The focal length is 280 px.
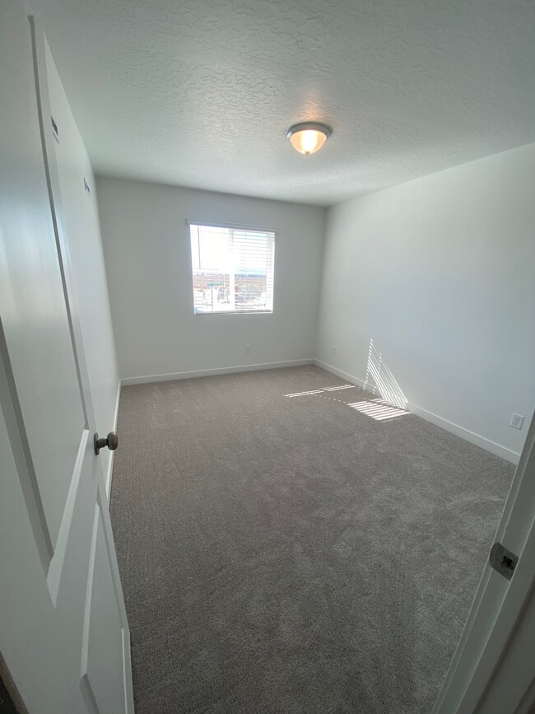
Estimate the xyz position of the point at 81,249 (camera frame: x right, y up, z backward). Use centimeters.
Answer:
(-119, 69, -181)

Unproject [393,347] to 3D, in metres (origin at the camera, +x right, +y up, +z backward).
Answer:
(1.47, 0.11, -3.33)

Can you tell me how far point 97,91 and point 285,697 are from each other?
294 cm

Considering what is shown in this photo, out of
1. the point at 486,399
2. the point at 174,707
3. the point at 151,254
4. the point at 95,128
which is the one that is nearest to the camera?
the point at 174,707

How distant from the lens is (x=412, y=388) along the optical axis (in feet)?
10.3

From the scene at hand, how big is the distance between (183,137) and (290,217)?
7.04 feet

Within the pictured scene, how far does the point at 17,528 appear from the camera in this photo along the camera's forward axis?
31cm

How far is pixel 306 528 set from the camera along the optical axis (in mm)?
1679

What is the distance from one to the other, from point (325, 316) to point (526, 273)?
2.49 metres

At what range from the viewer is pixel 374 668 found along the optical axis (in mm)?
1095

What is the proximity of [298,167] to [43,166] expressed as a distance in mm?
2550

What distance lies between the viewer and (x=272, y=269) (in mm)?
4113

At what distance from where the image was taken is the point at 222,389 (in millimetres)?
3670

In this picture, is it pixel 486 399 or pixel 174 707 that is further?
pixel 486 399

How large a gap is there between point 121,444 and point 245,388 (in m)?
1.63

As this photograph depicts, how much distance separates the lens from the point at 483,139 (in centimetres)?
203

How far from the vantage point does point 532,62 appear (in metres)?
1.30

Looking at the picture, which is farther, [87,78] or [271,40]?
[87,78]

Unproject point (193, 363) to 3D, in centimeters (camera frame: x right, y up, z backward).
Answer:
(-105, -9, -398)

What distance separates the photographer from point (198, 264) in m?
3.67

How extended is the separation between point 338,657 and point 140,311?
353 cm

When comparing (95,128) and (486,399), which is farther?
(486,399)

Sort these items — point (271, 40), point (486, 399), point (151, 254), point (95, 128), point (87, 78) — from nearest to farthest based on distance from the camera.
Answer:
point (271, 40) < point (87, 78) < point (95, 128) < point (486, 399) < point (151, 254)
